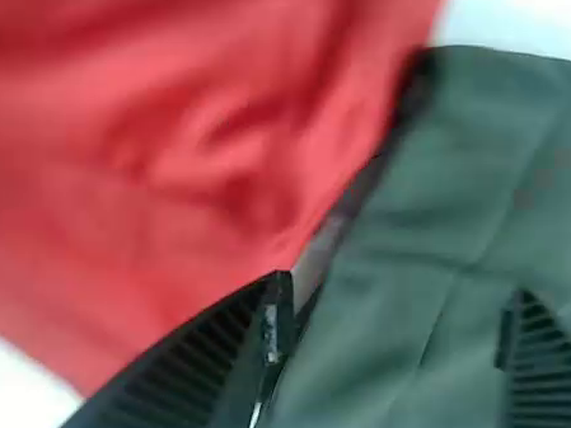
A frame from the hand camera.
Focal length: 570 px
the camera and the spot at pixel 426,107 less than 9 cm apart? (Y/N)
N
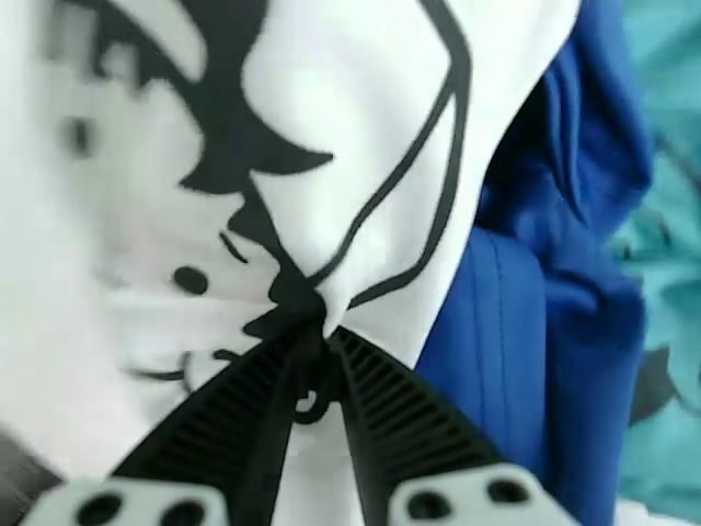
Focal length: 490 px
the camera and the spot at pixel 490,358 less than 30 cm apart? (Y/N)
Y
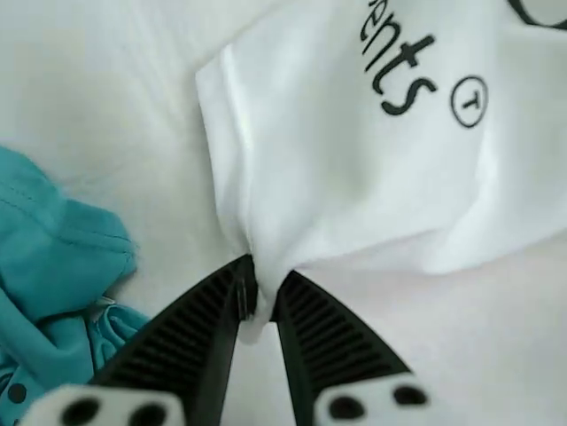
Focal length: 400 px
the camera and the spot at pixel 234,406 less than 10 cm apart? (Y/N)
N
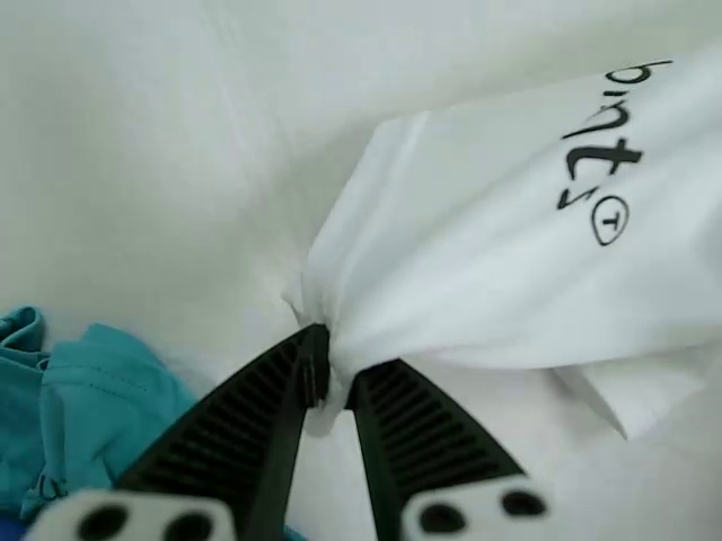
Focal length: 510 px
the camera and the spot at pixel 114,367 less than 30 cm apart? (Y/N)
Y
